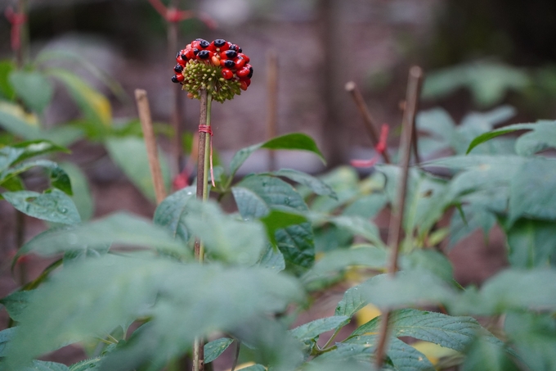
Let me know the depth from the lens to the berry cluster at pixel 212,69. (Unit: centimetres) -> 40.6
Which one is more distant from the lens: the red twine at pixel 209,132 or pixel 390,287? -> red twine at pixel 209,132
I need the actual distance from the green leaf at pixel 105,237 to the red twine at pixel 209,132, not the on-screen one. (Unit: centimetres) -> 12.1
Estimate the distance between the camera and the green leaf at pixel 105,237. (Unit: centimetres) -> 31.5
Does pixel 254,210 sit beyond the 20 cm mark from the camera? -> Yes
